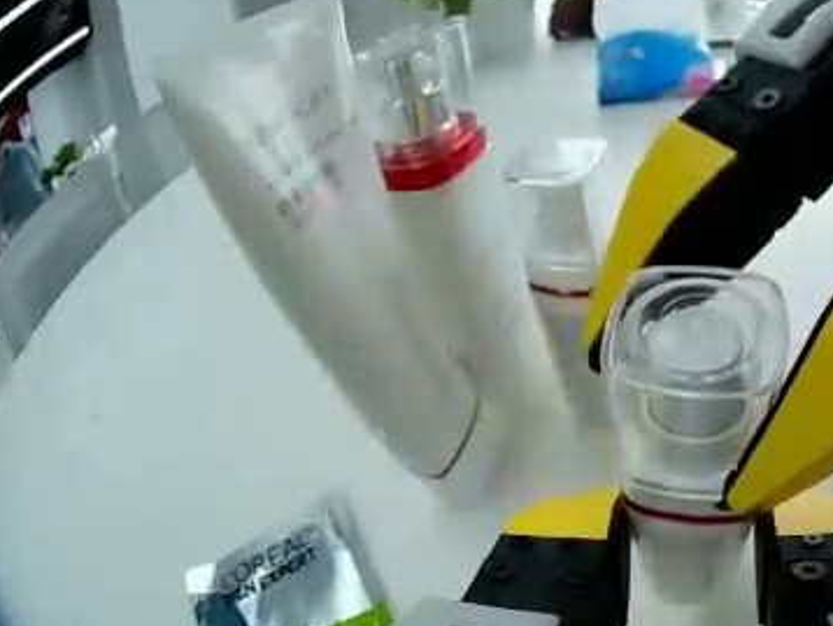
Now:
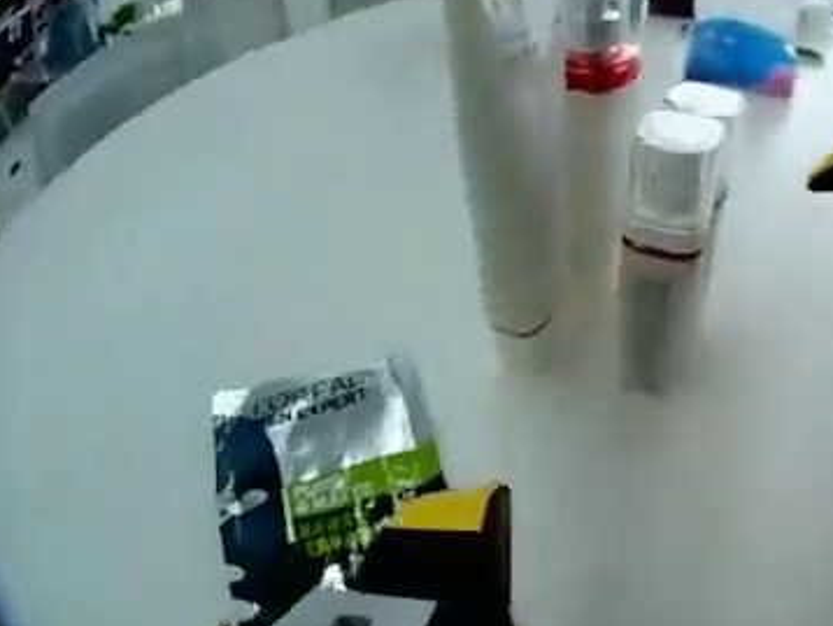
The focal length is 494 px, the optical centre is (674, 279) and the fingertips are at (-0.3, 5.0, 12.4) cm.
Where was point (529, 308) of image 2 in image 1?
[434, 443]
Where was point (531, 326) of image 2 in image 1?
[447, 460]
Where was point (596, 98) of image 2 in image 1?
[433, 191]
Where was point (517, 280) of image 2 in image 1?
[407, 423]
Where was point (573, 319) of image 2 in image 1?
[494, 418]
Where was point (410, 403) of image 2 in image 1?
[357, 559]
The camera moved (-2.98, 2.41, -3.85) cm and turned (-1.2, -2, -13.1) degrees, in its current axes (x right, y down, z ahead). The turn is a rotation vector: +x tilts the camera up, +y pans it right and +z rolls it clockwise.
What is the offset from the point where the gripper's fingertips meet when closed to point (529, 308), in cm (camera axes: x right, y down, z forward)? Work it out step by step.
Match in image 1: (434, 443)
Lens distortion: too large to triangulate
Estimated depth ≈ 18.8 cm
Right of the camera ≈ -5.7 cm
Down from the camera ≈ 1.2 cm
Offset = (right, down, depth) − fingertips = (-5.7, 1.2, 18.8) − (-0.3, 5.0, 12.4) = (-5.4, -3.8, 6.4) cm
Would closing now pinch that exact spot? no
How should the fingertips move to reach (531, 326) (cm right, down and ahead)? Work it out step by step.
Match in image 1: (447, 460)
Lens distortion: too large to triangulate
Estimated depth ≈ 19.4 cm
Right of the camera ≈ -5.8 cm
Down from the camera ≈ 1.9 cm
Offset = (right, down, depth) − fingertips = (-5.8, 1.9, 19.4) − (-0.3, 5.0, 12.4) = (-5.5, -3.1, 7.0) cm
Would closing now pinch that exact spot? no
